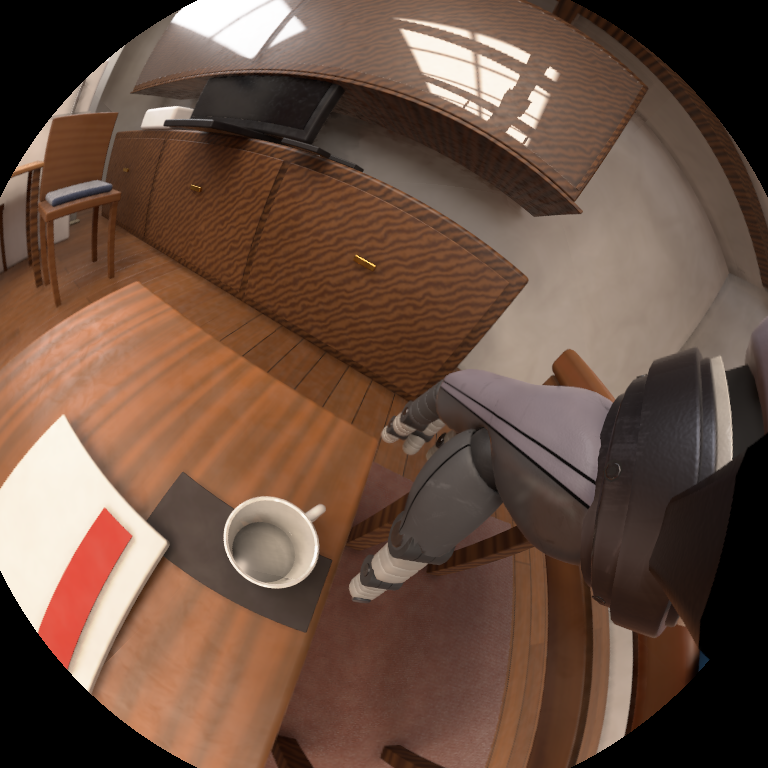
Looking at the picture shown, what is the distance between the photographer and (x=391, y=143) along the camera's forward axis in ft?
3.796

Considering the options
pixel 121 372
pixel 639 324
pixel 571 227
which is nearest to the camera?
pixel 121 372

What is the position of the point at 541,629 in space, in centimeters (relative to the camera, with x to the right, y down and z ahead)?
(75.2, 117.3, 65.1)

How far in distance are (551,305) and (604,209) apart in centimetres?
88.2

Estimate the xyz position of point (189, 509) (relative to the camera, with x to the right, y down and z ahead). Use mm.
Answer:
(-237, 153, 224)

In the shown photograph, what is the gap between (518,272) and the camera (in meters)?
0.866

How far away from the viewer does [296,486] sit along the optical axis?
333 mm

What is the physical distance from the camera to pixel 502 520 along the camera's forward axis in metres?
1.074

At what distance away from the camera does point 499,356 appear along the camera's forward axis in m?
1.857

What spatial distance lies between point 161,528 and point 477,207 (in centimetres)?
192.2

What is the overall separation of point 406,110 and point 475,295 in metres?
0.911

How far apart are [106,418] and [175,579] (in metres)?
0.244

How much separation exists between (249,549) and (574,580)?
1.124 ft

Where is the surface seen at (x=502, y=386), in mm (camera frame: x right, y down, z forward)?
(40, 1, 80)

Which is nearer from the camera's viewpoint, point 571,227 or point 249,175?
point 249,175

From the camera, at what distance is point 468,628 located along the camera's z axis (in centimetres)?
59.4

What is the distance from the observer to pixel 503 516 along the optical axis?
1.096 meters

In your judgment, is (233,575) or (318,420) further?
(318,420)

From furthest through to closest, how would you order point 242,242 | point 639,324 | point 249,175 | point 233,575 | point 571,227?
point 639,324 > point 571,227 > point 242,242 > point 249,175 > point 233,575

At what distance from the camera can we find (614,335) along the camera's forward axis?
4.827 feet

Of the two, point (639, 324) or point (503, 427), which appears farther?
point (639, 324)

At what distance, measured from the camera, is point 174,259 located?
112.7 cm

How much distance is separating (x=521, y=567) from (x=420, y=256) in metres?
1.487
